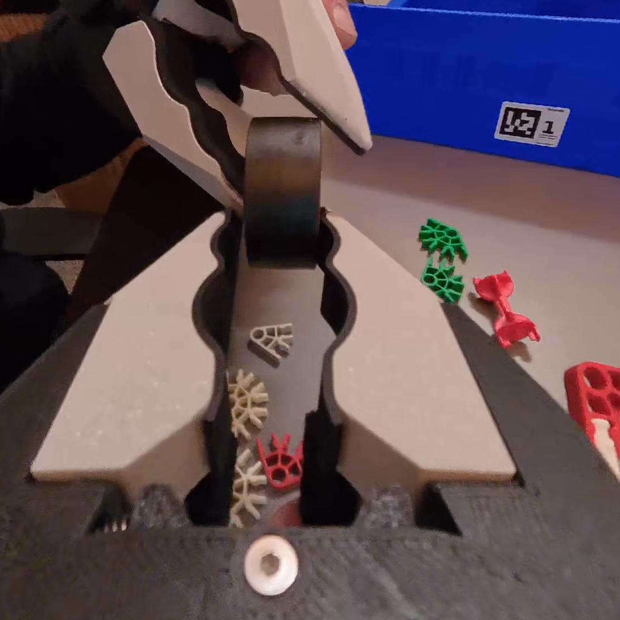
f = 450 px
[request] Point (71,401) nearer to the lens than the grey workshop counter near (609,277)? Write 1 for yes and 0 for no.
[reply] 1
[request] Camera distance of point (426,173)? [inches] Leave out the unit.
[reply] 12.9
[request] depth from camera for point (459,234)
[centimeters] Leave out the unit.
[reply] 28.2
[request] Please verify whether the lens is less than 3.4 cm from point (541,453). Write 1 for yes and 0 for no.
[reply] 0
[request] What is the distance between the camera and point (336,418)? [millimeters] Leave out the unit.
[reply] 74
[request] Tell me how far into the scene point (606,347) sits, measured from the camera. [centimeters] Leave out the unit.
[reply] 24.0
